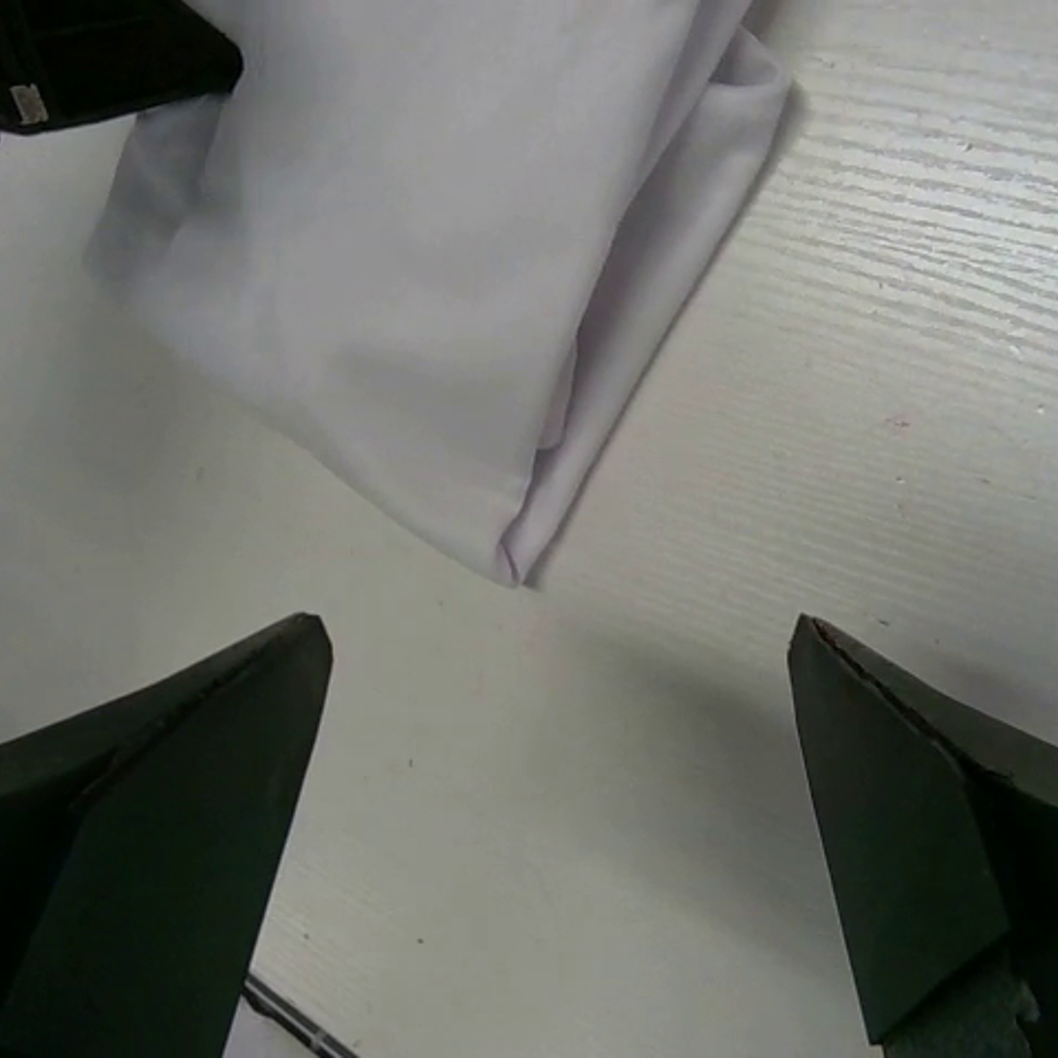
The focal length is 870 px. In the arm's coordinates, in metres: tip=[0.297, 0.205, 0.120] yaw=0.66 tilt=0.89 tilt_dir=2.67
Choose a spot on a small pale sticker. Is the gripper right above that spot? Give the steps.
Small pale sticker: at (31, 102)
Where the gripper would land: (748, 567)
Gap right in the image ~ -0.172 m
Gap up in the image ~ 0.124 m
Image right, in the arm's axes = (cos(yaw), sin(yaw)) = (cos(0.66), sin(0.66)) = (0.790, 0.613)
Image up, in the arm's axes = (-sin(yaw), cos(yaw)) = (-0.613, 0.790)
Move = gap right * image right + gap up * image up = -0.172 * (0.790, 0.613) + 0.124 * (-0.613, 0.790) = (-0.212, -0.007) m
Goal = tip + move = (0.297, 0.205) + (-0.212, -0.007) = (0.085, 0.198) m
Distance to move = sqrt((-0.212)**2 + (-0.007)**2) = 0.212 m
Lined up (within 0.02 m)? 0.212 >= 0.02, so no
